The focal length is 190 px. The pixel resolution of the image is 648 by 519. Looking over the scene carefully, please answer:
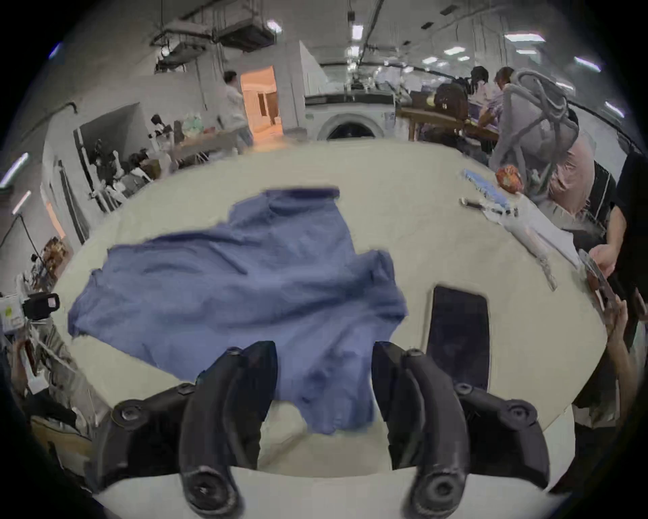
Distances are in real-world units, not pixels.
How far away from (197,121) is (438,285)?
1.53m

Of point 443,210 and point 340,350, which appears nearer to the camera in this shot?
point 340,350

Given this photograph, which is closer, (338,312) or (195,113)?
(338,312)

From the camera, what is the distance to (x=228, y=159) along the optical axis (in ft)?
2.88

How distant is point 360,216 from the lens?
29.5 cm

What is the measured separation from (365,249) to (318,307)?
0.09 m

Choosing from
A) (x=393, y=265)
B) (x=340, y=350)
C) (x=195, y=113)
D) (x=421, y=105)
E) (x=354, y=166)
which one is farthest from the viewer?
(x=421, y=105)

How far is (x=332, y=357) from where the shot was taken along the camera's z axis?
16.8cm

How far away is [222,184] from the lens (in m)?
0.52

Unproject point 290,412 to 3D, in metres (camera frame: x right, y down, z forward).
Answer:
(-0.029, 0.130, 0.129)

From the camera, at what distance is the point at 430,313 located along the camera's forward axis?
16.6cm

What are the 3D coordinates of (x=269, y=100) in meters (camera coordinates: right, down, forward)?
(-1.629, -4.753, 4.310)

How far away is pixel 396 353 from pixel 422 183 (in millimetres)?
403

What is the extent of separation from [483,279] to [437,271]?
66 mm

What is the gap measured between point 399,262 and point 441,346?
109 millimetres

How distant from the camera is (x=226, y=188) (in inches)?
18.80

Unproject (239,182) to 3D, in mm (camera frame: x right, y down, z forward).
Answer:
(-249, -226, 499)

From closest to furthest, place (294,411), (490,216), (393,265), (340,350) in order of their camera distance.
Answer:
(294,411) < (340,350) < (393,265) < (490,216)

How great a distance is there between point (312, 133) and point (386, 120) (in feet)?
1.62

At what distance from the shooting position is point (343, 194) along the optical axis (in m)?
0.36

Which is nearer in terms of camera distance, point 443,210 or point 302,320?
point 302,320

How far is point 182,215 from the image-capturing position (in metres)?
0.39

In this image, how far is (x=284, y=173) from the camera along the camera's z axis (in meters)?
0.50
